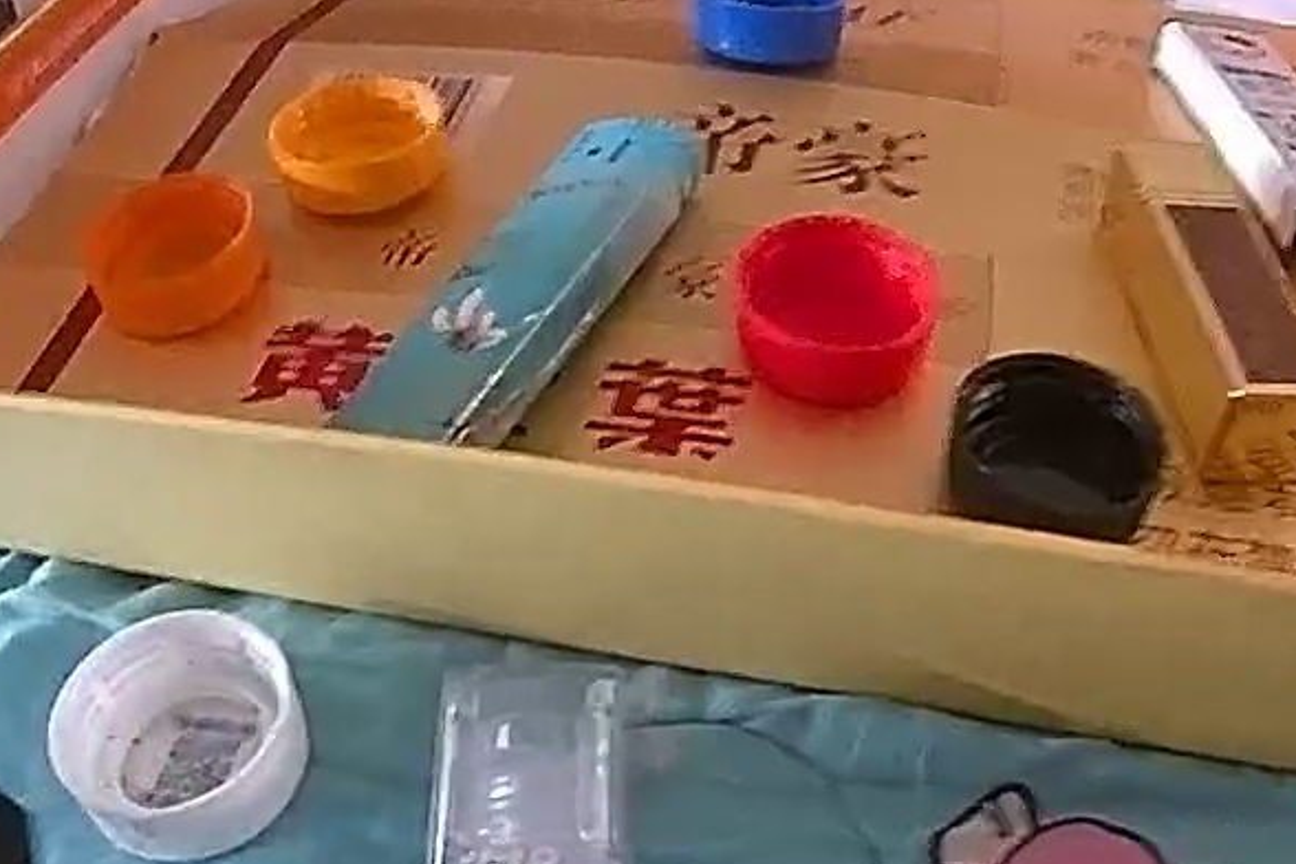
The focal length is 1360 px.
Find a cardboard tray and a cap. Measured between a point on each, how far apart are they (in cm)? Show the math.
Cardboard tray: pixel (761, 600), depth ~ 15.0 cm
Cap: pixel (181, 737), depth ~ 16.5 cm
Difference across the image ~ 7.1 cm
Depth difference = 16.5 - 15.0 = 1.5 cm
Straight-line distance = sqrt(difference across the image**2 + depth difference**2) = sqrt(7.1**2 + 1.5**2) = 7.3 cm
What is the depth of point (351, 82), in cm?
23.3
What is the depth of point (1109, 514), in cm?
16.2
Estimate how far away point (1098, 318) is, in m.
0.20
